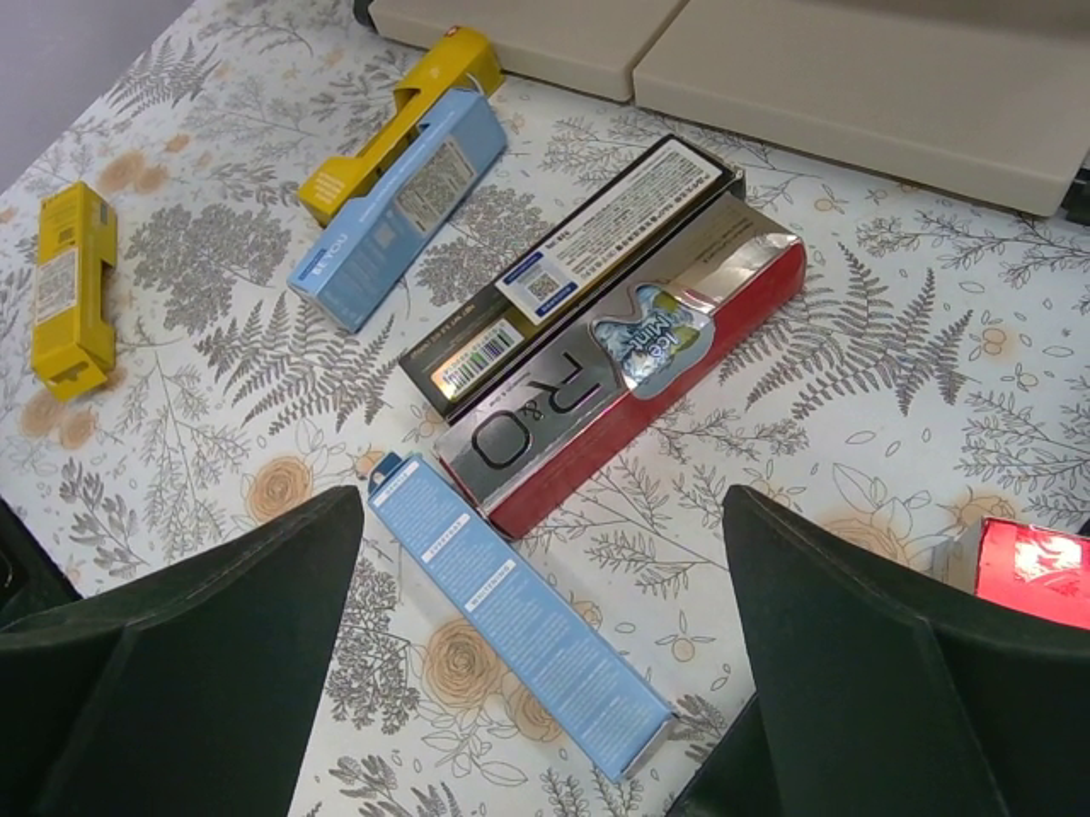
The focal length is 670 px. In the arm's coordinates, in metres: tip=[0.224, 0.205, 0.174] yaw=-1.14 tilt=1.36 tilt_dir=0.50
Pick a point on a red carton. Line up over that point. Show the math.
Red carton: at (1031, 569)
Going straight down, the gripper lands at: (648, 625)
Offset right in the image ~ 0.131 m
Offset up in the image ~ 0.003 m
Image right, in the arm's axes = (cos(yaw), sin(yaw)) = (cos(-1.14), sin(-1.14)) = (0.418, -0.909)
Image up, in the arm's axes = (-sin(yaw), cos(yaw)) = (0.909, 0.418)
Move = offset right * image right + offset up * image up = 0.131 * (0.418, -0.909) + 0.003 * (0.909, 0.418) = (0.057, -0.118) m
Target = tip + move = (0.224, 0.205) + (0.057, -0.118) = (0.281, 0.087) m
Length of the move = sqrt(0.057**2 + (-0.118)**2) = 0.131 m
Lined up before the move (within 0.02 m)? 0.131 >= 0.02, so no
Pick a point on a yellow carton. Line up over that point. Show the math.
Yellow carton: at (460, 60)
Going straight down, the gripper lands at: (648, 625)
Offset right in the image ~ -0.091 m
Offset up in the image ~ 0.346 m
Image right, in the arm's axes = (cos(yaw), sin(yaw)) = (cos(-1.14), sin(-1.14)) = (0.418, -0.909)
Image up, in the arm's axes = (-sin(yaw), cos(yaw)) = (0.909, 0.418)
Move = offset right * image right + offset up * image up = -0.091 * (0.418, -0.909) + 0.346 * (0.909, 0.418) = (0.276, 0.227) m
Target = tip + move = (0.224, 0.205) + (0.276, 0.227) = (0.500, 0.432) m
Length of the move = sqrt(0.276**2 + 0.227**2) = 0.357 m
Lined up before the move (within 0.02 m)? 0.357 >= 0.02, so no
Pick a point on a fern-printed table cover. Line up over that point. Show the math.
Fern-printed table cover: at (910, 404)
Going straight down, the gripper lands at: (648, 625)
Offset right in the image ~ 0.122 m
Offset up in the image ~ 0.088 m
Image right, in the arm's axes = (cos(yaw), sin(yaw)) = (cos(-1.14), sin(-1.14)) = (0.418, -0.909)
Image up, in the arm's axes = (-sin(yaw), cos(yaw)) = (0.909, 0.418)
Move = offset right * image right + offset up * image up = 0.122 * (0.418, -0.909) + 0.088 * (0.909, 0.418) = (0.131, -0.074) m
Target = tip + move = (0.224, 0.205) + (0.131, -0.074) = (0.355, 0.131) m
Length of the move = sqrt(0.131**2 + (-0.074)**2) = 0.150 m
Lined up before the move (within 0.02 m)? 0.150 >= 0.02, so no
